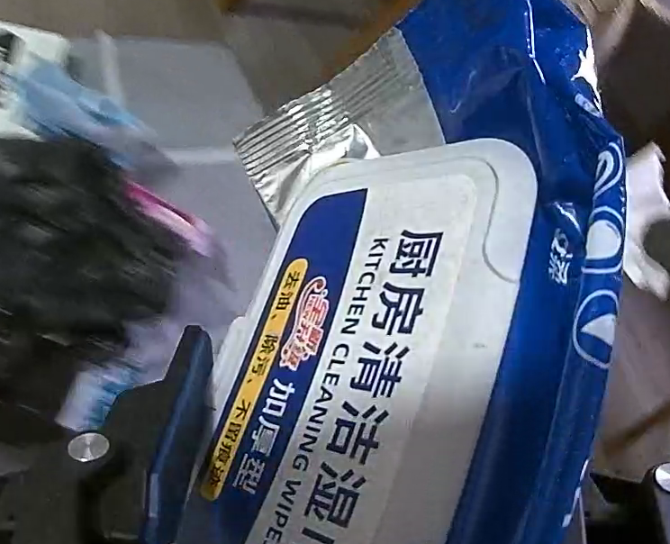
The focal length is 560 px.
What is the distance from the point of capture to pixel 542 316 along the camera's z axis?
72 millimetres

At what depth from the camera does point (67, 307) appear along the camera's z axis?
0.565ft

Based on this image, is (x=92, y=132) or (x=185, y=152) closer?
(x=92, y=132)

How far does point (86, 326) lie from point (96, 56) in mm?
236

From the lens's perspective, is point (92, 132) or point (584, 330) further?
point (92, 132)

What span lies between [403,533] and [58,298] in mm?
148

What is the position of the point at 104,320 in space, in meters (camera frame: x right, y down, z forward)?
(-0.078, 0.018, 0.177)

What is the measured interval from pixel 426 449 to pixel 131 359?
0.142 meters

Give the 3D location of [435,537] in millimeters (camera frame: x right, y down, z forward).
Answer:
(14, 36, 68)

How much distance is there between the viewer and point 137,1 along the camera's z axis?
0.733m

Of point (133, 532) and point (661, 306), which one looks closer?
point (133, 532)

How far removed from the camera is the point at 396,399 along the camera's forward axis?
0.267 feet

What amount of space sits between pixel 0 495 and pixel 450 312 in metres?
0.076

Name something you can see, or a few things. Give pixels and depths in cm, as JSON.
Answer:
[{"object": "crumpled black bag", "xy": [37, 268], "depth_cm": 17.6}]

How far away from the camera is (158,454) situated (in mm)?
78

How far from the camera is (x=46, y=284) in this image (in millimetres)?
175

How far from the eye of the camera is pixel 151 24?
725mm

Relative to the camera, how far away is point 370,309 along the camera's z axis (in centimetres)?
9.2
